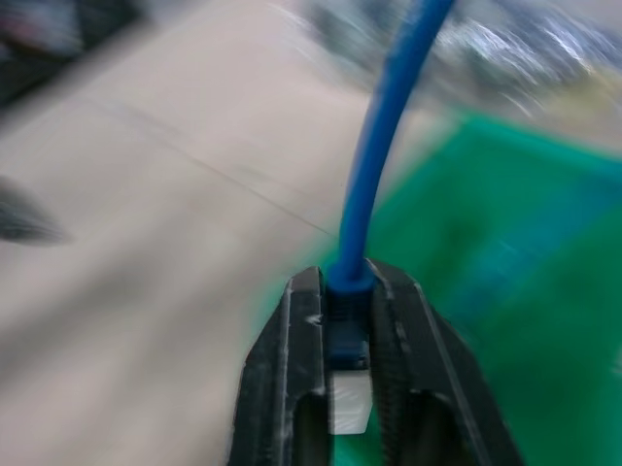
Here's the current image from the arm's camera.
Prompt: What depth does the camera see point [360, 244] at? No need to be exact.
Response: 0.08 m

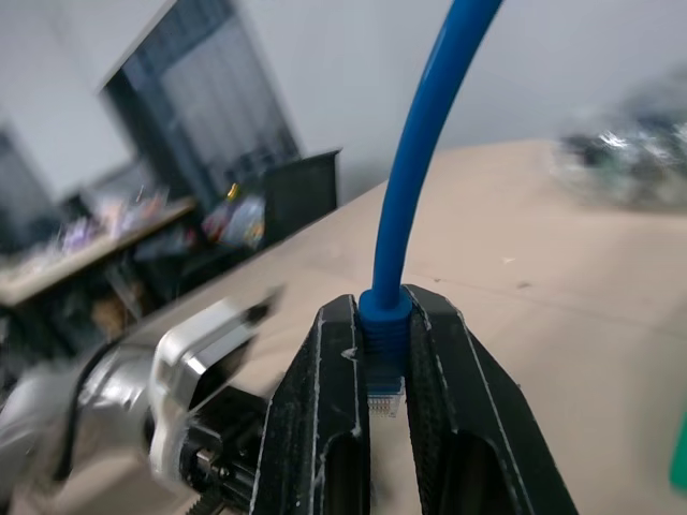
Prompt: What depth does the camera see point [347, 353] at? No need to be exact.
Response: 0.07 m

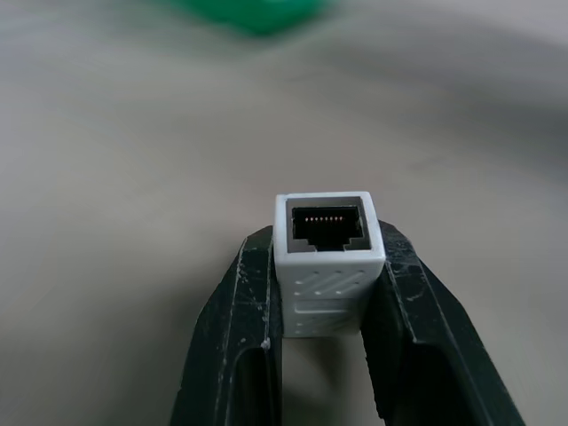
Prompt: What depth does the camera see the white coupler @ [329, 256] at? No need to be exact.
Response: 0.07 m

